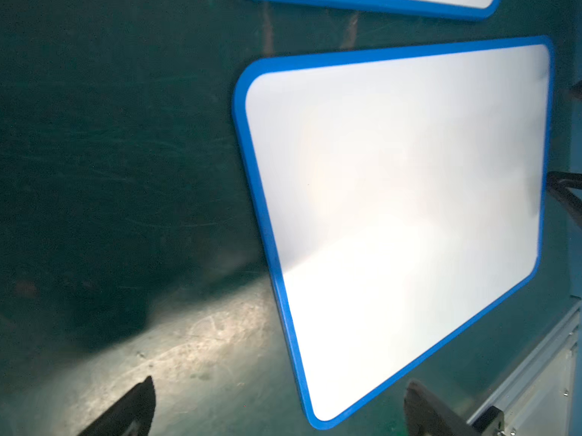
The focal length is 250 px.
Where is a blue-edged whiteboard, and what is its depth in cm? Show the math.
Position in the image: (393, 143)
Endpoints: (389, 48), (415, 365)
Apparent size = √((415 - 389)² + (365 - 48)²) = 318 px
Real size ≈ 22.3 cm
Distance = focal length × real size / apparent size = 250 × 22.3 / 318 = 17.5 cm
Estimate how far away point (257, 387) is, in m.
0.152
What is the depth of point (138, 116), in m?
0.106
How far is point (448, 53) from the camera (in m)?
0.174
